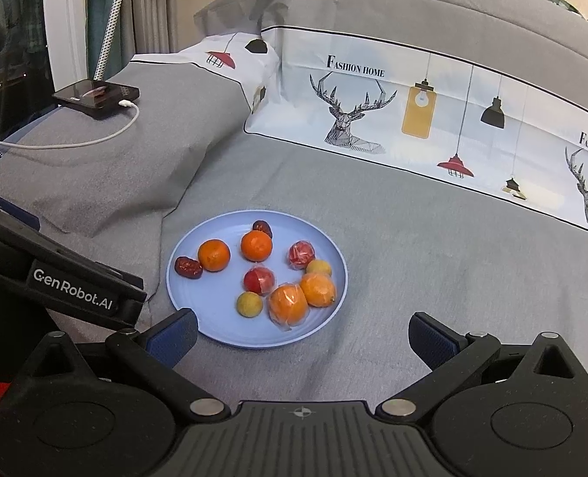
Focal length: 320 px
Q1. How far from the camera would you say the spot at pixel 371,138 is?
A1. Measured from the camera, the spot at pixel 371,138 is 25.6 in away.

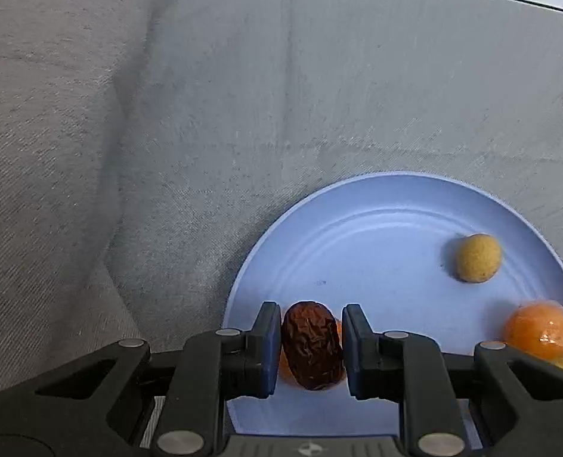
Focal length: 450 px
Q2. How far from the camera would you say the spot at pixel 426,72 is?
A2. Measured from the camera, the spot at pixel 426,72 is 12.5 in away.

